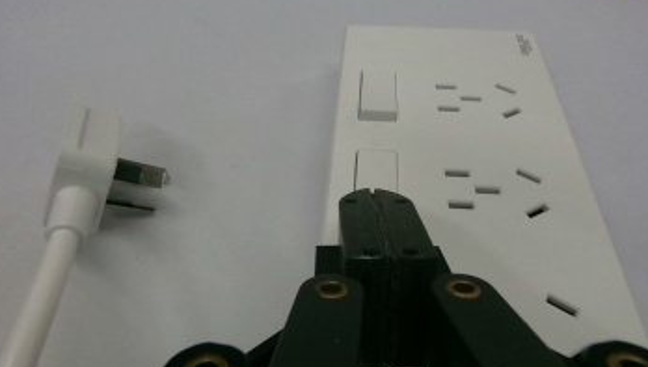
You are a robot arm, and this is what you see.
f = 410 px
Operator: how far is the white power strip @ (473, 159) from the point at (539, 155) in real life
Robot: 23 millimetres
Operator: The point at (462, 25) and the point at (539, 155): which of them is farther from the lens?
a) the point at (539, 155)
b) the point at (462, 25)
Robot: b) the point at (462, 25)
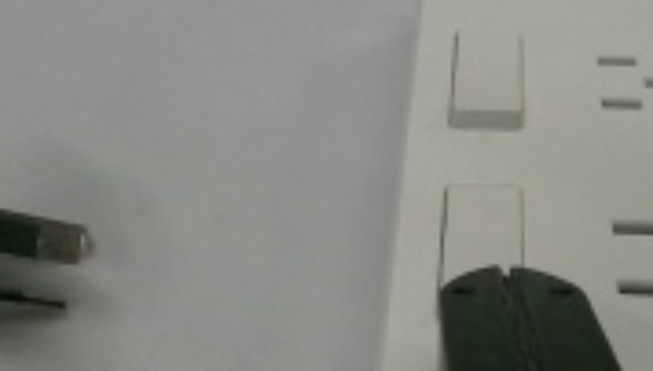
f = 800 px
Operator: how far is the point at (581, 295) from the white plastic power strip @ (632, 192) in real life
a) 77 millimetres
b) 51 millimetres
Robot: b) 51 millimetres
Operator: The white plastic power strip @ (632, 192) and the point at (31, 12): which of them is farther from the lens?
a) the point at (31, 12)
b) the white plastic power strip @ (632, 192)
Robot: a) the point at (31, 12)
